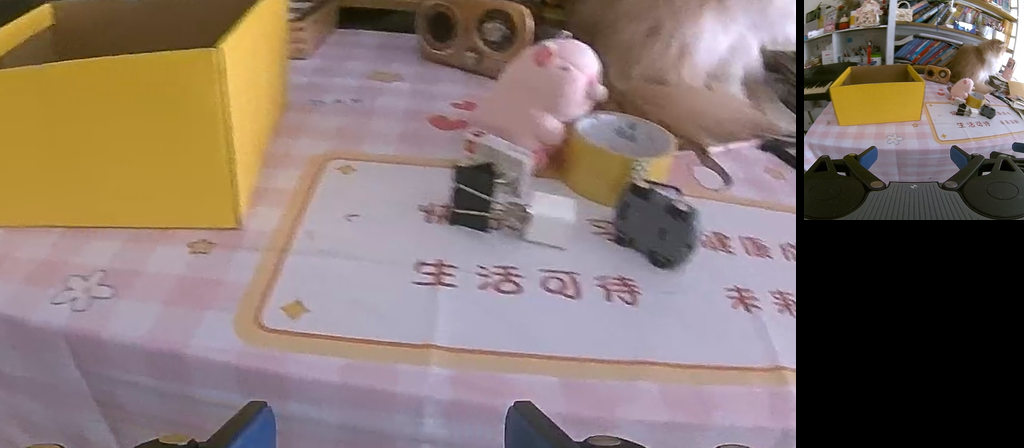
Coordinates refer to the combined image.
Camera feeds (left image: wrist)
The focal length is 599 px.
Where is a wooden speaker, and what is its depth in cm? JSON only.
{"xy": [473, 29], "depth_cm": 57.6}
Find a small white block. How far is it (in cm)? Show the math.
Position in the image: (553, 213)
Edge pixels: (545, 245), (554, 193)
Size in the image = √((554 − 545)² + (245 − 193)²) = 53 px
Real size ≈ 3.2 cm
Distance = focal length × real size ÷ size in the image = 599 × 3.2 ÷ 53 = 36.2 cm
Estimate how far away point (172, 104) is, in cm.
30.7
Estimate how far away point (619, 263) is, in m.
0.347
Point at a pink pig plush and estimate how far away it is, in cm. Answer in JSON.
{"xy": [549, 85], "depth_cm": 39.1}
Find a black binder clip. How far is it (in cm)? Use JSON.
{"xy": [477, 204], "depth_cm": 35.9}
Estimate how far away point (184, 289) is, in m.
0.316
